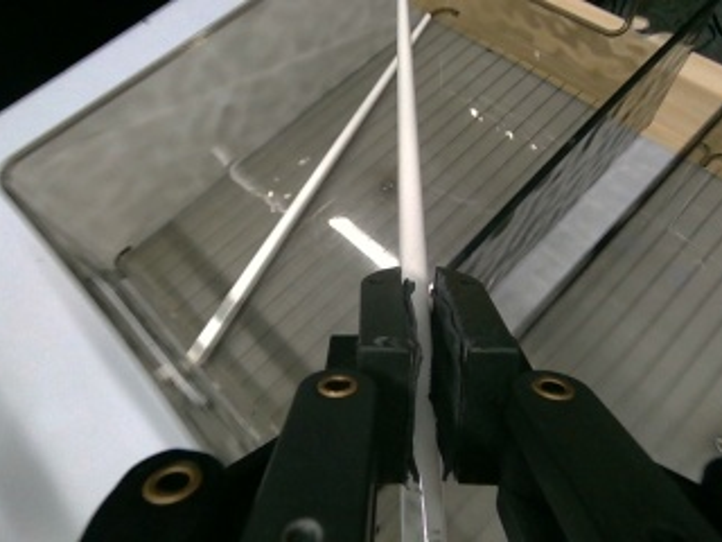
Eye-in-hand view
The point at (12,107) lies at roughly 319 millimeters from the camera.
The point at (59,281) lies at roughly 256 millimeters from the camera.
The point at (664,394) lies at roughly 195 millimeters from the camera.
